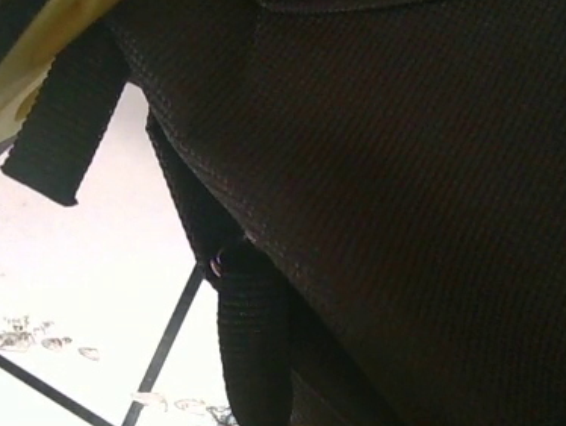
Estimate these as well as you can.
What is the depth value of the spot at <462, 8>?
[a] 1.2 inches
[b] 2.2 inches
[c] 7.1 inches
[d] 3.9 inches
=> d
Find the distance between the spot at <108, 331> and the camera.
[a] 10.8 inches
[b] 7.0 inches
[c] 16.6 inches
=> b
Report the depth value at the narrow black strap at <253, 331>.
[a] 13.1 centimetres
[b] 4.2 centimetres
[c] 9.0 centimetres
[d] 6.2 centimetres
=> c
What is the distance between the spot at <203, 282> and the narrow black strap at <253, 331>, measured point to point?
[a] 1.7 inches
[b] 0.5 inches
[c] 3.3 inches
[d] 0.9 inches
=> c
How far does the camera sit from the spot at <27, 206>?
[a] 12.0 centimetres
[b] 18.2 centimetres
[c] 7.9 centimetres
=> b
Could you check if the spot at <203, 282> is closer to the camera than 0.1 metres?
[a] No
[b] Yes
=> a
